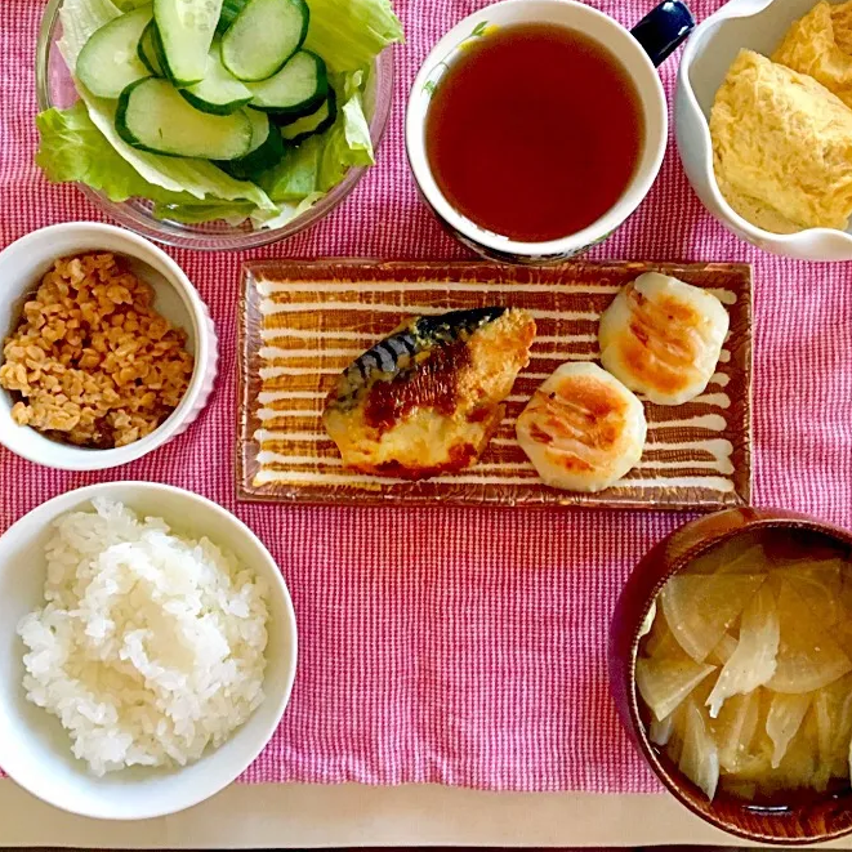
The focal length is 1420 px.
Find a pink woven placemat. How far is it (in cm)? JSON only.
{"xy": [444, 580], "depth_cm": 53.8}
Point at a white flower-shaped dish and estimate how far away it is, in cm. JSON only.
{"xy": [763, 32], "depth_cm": 52.1}
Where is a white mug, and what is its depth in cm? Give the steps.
Location: (619, 45)
Edge pixels: (438, 215), (681, 1)
Apparent size = sqrt((681 - 438)^2 + (215 - 1)^2) = 324 px
True size: about 11.2 cm
Distance from the camera = focal length * true size / apparent size = 1420 * 11.2 / 324 = 49.1 cm
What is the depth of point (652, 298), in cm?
51.8
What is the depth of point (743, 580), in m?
0.499
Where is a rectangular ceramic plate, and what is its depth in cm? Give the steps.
Location: (567, 329)
Edge pixels: (242, 364), (749, 402)
Apparent size = sqrt((749 - 242)^2 + (402 - 364)^2) = 508 px
True size: about 19.1 cm
Distance from the camera = focal length * true size / apparent size = 1420 * 19.1 / 508 = 53.4 cm
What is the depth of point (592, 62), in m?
0.502
